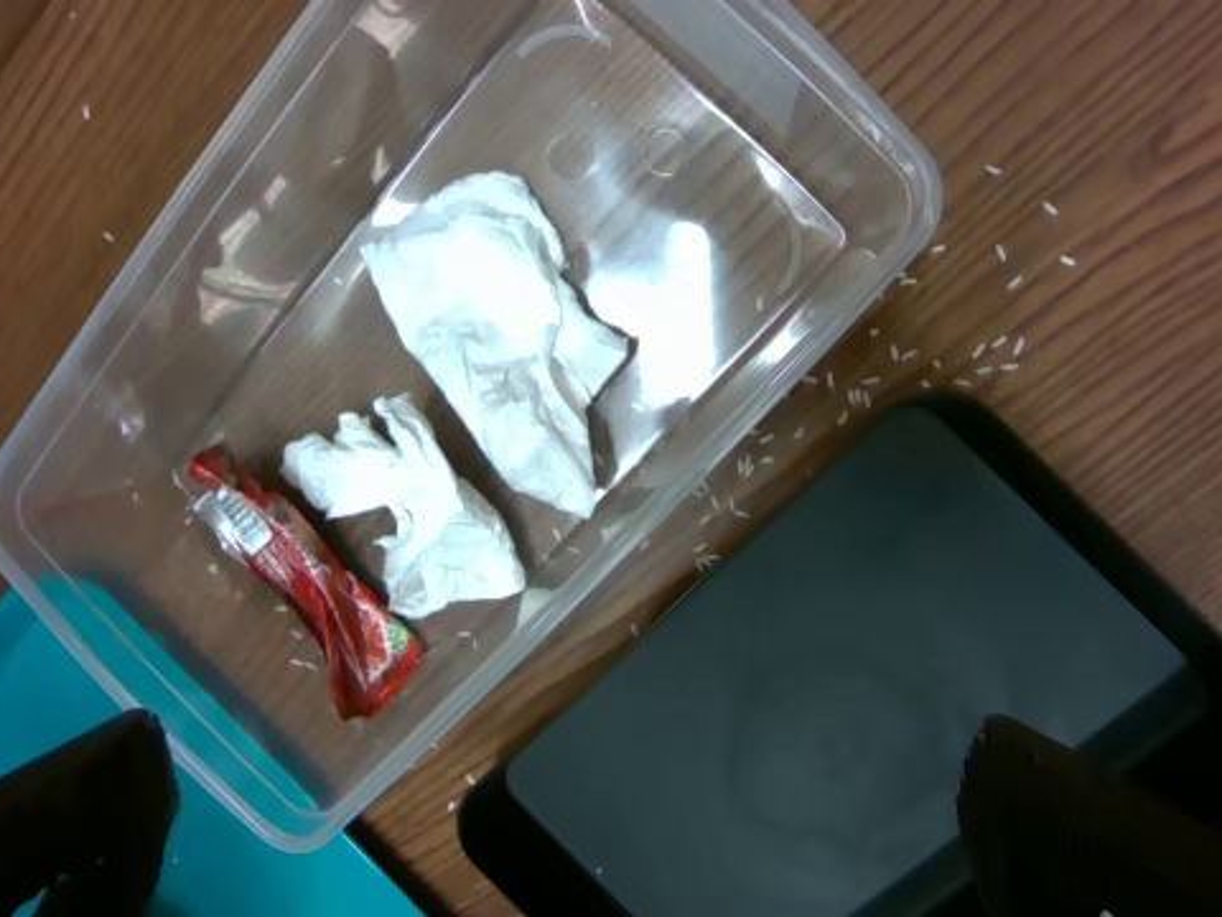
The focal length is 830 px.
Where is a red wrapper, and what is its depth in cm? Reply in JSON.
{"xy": [268, 536], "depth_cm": 36.6}
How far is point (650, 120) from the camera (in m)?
0.329
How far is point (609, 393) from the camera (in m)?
0.348
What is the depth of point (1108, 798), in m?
0.072
